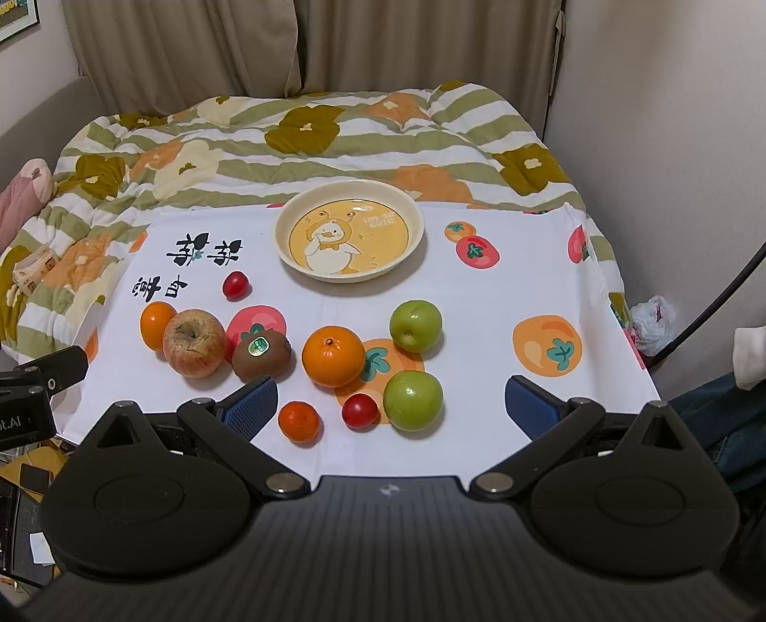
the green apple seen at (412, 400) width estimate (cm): 5.3
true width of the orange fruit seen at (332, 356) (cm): 5.9
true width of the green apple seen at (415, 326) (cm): 5.2
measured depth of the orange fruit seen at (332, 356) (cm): 32.2
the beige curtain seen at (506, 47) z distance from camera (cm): 113.5
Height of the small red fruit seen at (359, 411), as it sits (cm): 2.4
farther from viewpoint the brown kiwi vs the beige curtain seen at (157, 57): beige curtain
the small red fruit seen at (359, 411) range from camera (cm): 31.1
